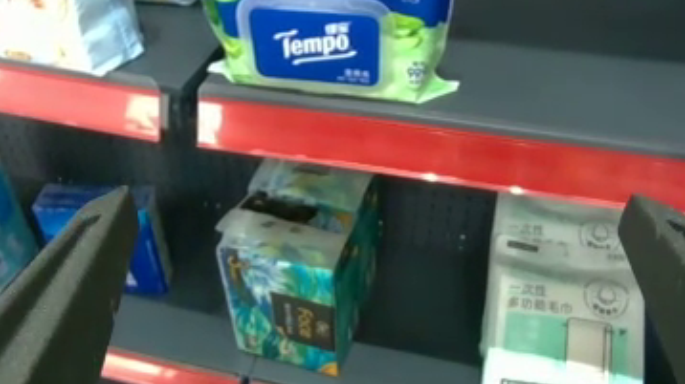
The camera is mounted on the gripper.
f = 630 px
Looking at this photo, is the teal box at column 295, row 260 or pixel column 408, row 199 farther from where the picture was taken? Pixel column 408, row 199
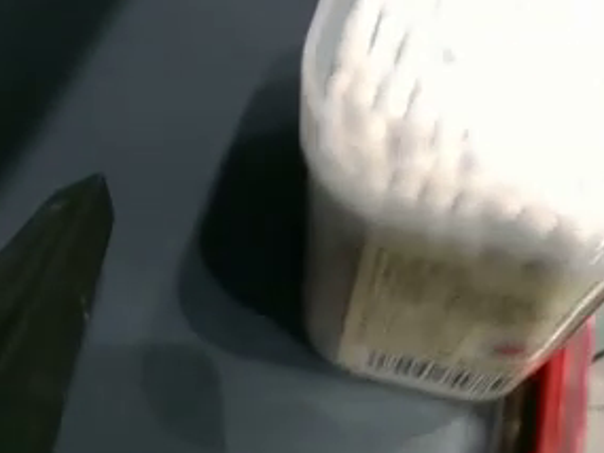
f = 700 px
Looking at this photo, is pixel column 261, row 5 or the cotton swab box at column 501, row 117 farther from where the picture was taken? Pixel column 261, row 5
